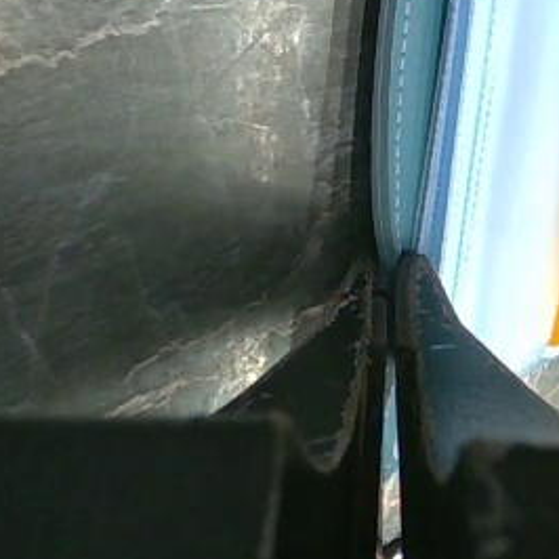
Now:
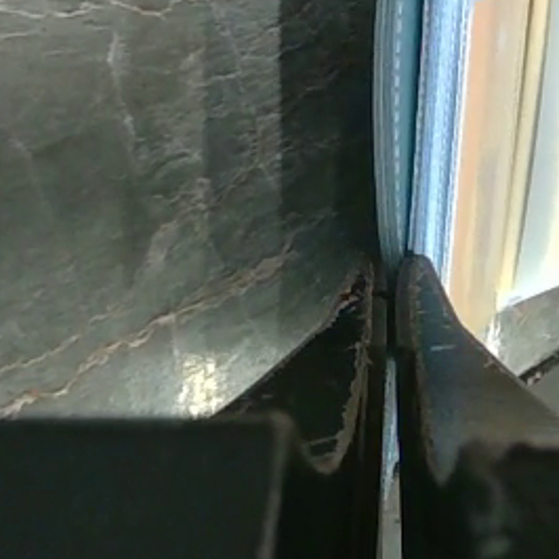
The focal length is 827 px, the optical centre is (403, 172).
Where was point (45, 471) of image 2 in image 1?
on the gripper
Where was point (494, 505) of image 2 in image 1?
on the gripper
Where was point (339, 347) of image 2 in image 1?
on the gripper
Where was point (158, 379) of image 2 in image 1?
hidden
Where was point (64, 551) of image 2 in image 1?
on the gripper
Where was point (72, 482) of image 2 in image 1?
on the gripper
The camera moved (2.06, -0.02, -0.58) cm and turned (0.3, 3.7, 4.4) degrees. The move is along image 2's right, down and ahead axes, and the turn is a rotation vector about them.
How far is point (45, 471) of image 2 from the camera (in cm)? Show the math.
In image 1: it moves with the camera, so can't triangulate
Depth ≈ 3.3 cm
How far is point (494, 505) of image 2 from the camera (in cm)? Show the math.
In image 1: it moves with the camera, so can't triangulate
Depth ≈ 3.2 cm
